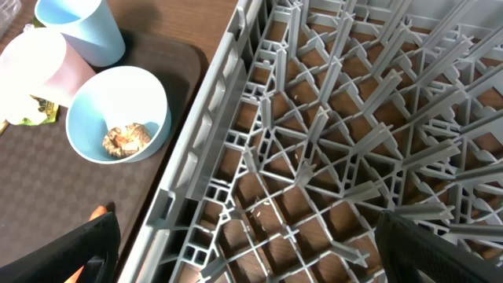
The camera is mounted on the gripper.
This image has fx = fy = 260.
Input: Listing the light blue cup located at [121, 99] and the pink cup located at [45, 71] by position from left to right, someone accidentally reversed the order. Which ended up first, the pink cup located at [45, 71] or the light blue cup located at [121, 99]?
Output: The light blue cup.
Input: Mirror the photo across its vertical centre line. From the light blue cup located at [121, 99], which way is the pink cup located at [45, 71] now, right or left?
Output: Right.
